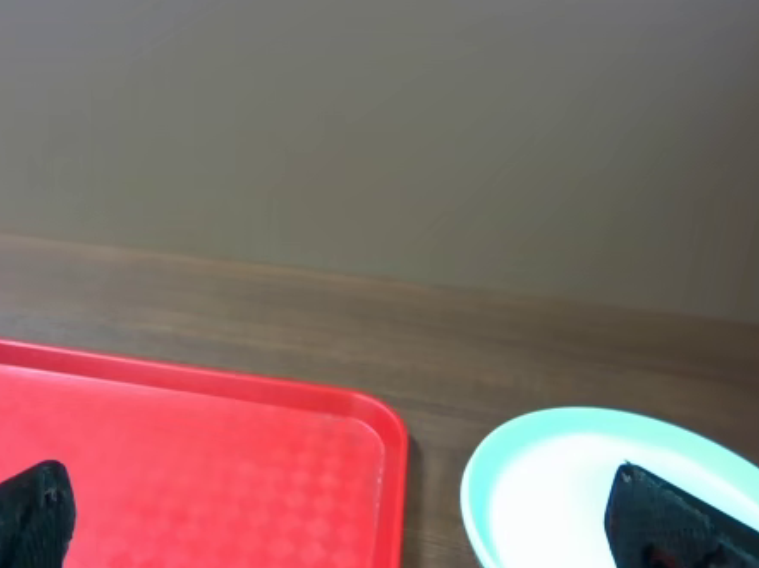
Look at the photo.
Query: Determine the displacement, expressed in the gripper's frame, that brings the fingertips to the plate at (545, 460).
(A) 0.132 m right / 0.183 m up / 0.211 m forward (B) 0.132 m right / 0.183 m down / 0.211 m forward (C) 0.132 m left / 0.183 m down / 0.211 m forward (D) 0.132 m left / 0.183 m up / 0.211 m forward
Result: (B) 0.132 m right / 0.183 m down / 0.211 m forward
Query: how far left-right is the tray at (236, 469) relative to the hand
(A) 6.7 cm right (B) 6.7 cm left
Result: (B) 6.7 cm left
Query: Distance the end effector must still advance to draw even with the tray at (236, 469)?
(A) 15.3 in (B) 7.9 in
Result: (B) 7.9 in
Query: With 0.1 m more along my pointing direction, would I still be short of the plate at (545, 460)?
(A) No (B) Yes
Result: (B) Yes
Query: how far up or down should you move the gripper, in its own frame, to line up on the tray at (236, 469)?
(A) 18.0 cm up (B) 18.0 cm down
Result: (B) 18.0 cm down
